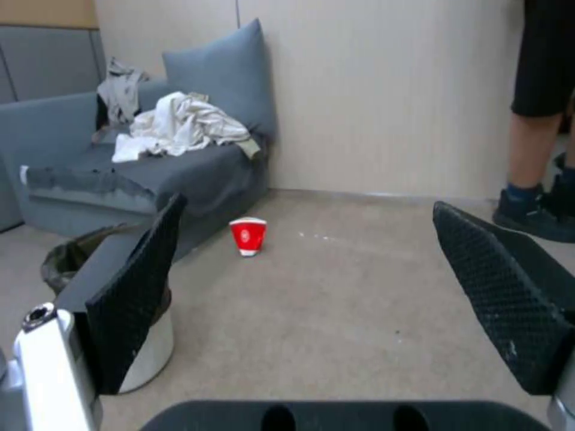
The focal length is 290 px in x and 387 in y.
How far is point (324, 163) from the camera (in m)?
1.568
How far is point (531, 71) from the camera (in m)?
0.847
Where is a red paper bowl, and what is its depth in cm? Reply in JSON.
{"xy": [248, 229], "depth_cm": 113.8}
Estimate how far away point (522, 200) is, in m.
1.019
